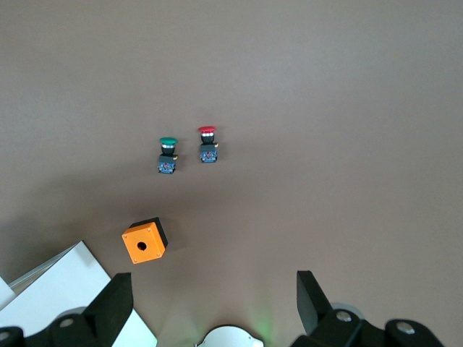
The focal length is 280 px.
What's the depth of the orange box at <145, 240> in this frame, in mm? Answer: approx. 638 millimetres
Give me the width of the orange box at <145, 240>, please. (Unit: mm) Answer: approx. 90 millimetres
